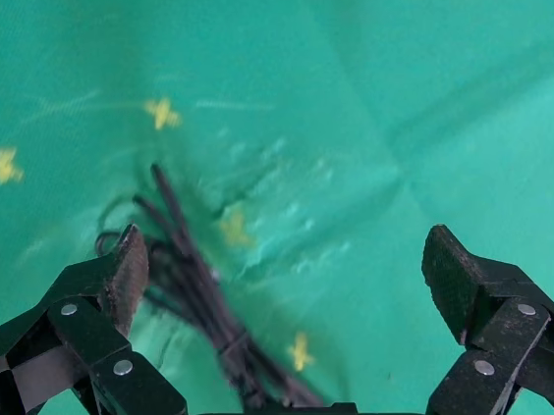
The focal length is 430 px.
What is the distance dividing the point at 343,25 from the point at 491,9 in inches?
3.87

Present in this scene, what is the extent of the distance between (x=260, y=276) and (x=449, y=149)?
0.401 feet

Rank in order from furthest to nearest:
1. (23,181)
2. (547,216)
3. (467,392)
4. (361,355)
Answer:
1. (547,216)
2. (361,355)
3. (23,181)
4. (467,392)

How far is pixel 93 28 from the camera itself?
6.86 inches

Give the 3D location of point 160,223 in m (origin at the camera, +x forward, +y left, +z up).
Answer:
(0.173, 0.048, -0.006)

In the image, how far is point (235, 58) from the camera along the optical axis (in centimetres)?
19.4

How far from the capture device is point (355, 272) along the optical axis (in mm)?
201

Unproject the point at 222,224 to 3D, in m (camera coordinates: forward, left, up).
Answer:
(0.181, 0.023, -0.007)

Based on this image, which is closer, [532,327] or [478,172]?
[532,327]

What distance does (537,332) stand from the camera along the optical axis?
0.092m

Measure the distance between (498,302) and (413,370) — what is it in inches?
4.43

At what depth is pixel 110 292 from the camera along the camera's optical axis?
10.8 cm

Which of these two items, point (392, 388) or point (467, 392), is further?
point (392, 388)

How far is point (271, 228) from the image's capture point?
18.9 centimetres

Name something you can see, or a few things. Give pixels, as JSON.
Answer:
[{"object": "thin black cord", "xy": [199, 286]}]

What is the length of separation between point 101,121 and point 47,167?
28mm

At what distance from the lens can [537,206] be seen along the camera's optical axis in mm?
245

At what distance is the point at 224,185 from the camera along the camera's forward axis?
0.184 meters
